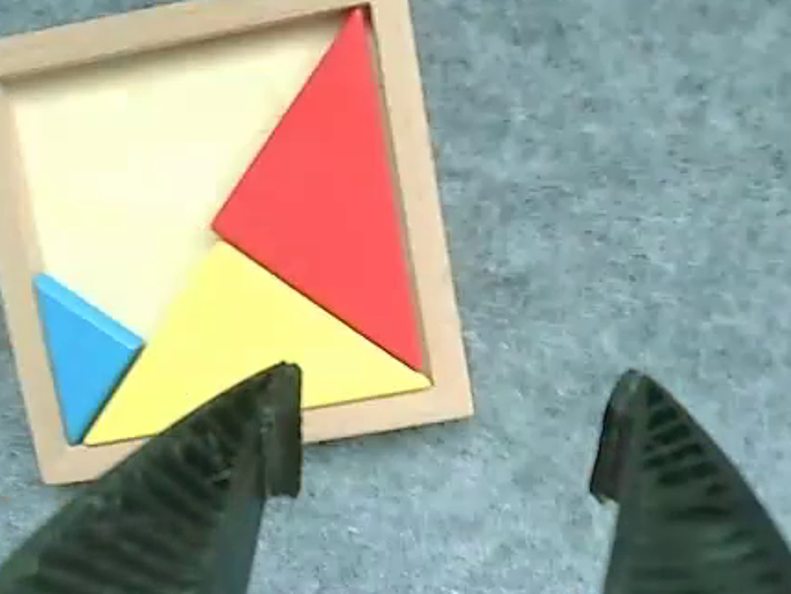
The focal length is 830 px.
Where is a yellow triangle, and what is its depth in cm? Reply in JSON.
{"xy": [244, 344], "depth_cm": 22.4}
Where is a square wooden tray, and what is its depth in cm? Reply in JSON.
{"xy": [196, 17], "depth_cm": 21.7}
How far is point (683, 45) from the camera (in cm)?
21.9
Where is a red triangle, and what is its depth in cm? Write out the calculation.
Location: (325, 203)
Endpoints: (217, 218), (391, 189)
Apparent size = sqrt((391 - 217)^2 + (218 - 189)^2) = 176 px
Physical size: about 4.7 cm
Distance from the camera = focal length * physical size / apparent size = 830 * 4.7 / 176 = 22.2 cm
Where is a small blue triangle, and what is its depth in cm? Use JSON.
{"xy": [80, 344], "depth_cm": 22.6}
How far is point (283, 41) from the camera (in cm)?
22.1
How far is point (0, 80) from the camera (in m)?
0.222
